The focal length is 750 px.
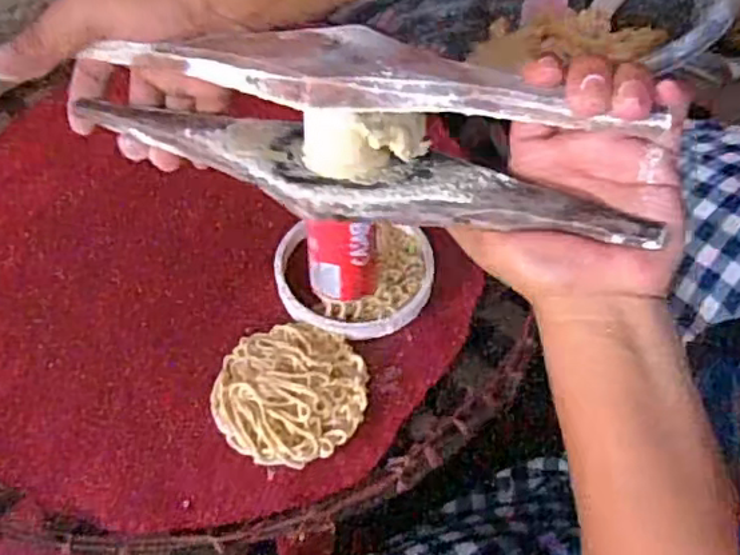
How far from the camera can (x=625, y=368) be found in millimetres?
300

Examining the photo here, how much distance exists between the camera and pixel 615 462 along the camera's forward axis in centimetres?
29.4

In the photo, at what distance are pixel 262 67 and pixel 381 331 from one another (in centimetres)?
15.0

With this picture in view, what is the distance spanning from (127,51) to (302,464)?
0.668 feet

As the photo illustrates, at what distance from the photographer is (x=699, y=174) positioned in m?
0.494

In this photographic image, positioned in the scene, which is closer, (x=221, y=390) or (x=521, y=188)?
(x=521, y=188)

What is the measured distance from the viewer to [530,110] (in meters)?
0.305

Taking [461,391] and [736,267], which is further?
[736,267]

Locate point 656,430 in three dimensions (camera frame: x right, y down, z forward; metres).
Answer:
(0.111, 0.059, 0.293)

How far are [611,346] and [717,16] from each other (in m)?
0.425

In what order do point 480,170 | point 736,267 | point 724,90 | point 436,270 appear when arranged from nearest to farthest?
point 480,170, point 436,270, point 736,267, point 724,90

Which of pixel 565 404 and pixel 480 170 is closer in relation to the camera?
pixel 565 404

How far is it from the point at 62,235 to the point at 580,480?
35.5 cm

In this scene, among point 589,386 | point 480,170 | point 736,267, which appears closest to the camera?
point 589,386

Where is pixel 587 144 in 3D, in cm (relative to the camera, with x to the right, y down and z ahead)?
(9.4, -5.8, 32.8)

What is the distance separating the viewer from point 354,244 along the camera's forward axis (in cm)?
36.5

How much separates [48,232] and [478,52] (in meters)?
0.460

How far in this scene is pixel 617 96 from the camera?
292mm

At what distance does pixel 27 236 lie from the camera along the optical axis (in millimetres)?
475

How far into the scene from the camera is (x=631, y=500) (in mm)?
289

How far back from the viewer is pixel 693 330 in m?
0.463

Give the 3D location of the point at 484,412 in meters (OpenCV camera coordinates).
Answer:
(0.056, 0.067, 0.371)

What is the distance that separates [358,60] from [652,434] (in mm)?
191
